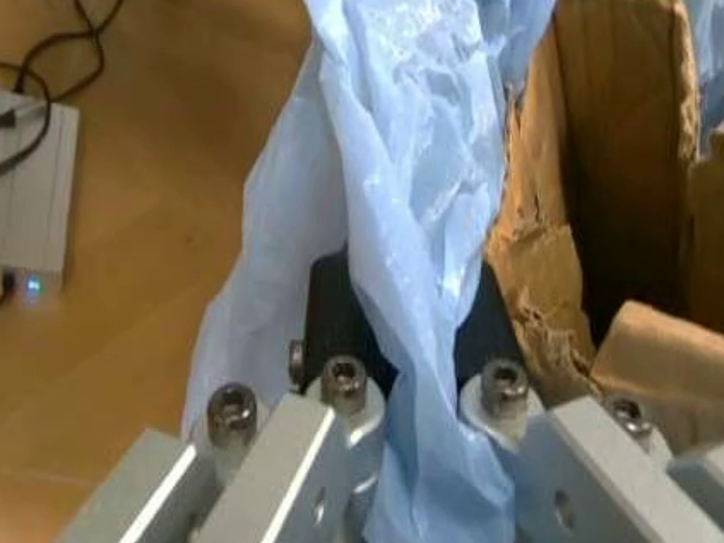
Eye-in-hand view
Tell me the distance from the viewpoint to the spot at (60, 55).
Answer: Roughly 40.0 in.
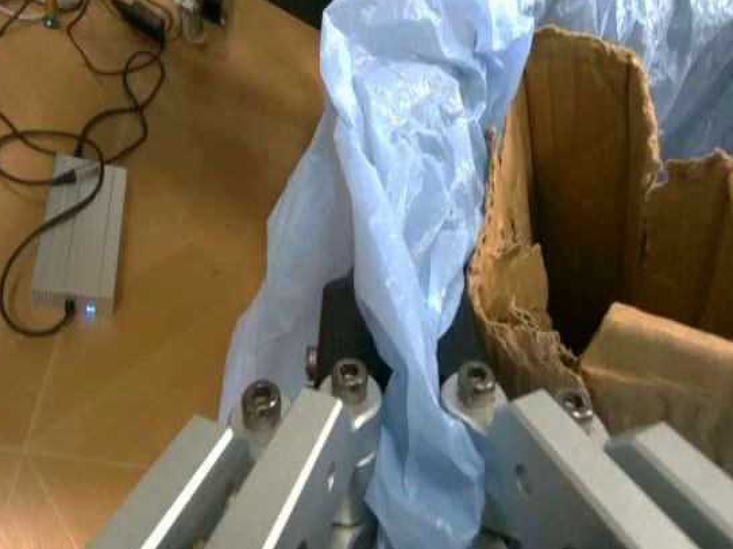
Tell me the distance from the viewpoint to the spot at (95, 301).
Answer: Roughly 32.0 in.
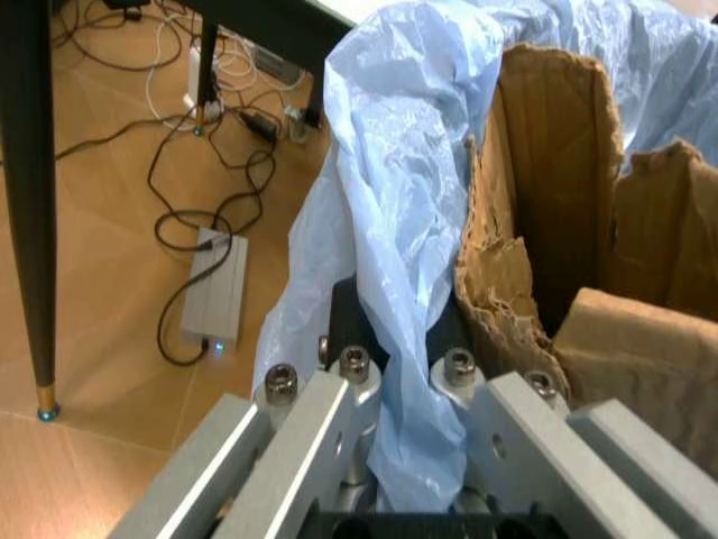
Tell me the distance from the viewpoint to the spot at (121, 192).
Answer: Roughly 39.7 in.
